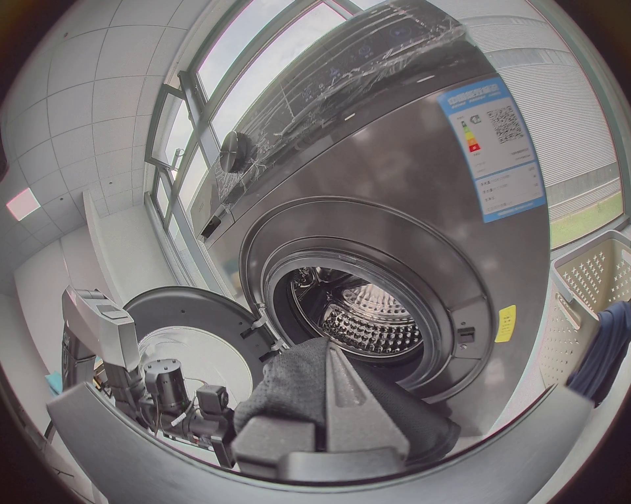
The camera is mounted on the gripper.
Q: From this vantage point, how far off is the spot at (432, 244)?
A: 13.8 cm.
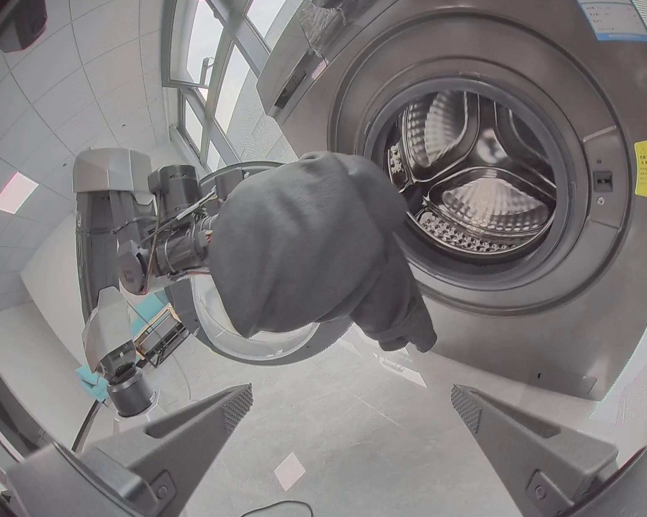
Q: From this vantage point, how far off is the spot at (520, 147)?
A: 31.9 cm.
